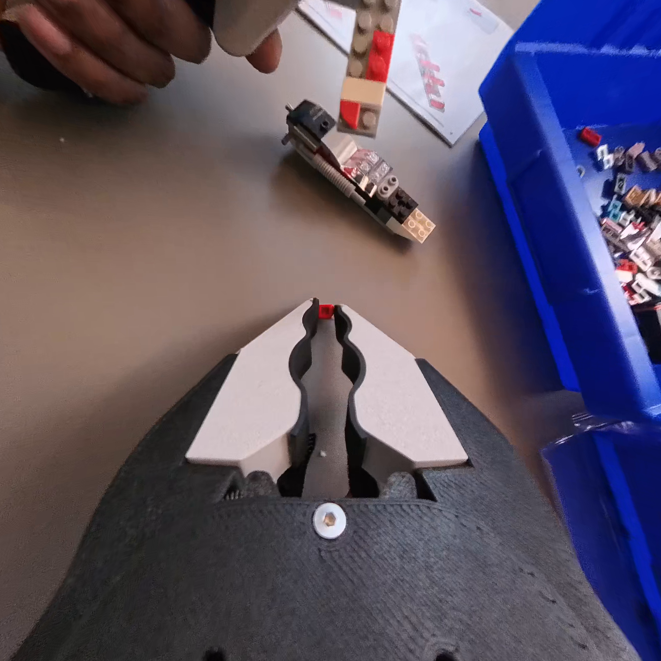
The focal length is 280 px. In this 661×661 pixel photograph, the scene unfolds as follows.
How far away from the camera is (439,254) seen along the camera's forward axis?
0.590 ft

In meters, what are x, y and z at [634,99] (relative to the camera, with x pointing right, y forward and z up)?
(0.221, 0.202, 0.168)

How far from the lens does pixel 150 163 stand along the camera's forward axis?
6.08 inches

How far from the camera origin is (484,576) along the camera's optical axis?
4.5 centimetres

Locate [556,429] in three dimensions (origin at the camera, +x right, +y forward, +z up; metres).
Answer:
(0.141, 0.174, -0.062)

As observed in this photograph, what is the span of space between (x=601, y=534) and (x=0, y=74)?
424 millimetres

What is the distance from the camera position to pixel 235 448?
6.6 cm

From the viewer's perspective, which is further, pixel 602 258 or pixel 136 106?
pixel 136 106

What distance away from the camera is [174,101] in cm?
16.3

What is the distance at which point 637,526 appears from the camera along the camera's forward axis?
0.155 meters

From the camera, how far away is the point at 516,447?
0.167 m

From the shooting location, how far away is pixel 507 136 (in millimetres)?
160

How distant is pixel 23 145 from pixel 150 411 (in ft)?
0.504

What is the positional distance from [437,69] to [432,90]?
2.0 cm

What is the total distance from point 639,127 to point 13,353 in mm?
451

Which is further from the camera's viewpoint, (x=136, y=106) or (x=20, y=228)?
(x=136, y=106)

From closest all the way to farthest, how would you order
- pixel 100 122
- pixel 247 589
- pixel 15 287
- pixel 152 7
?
pixel 247 589, pixel 152 7, pixel 15 287, pixel 100 122
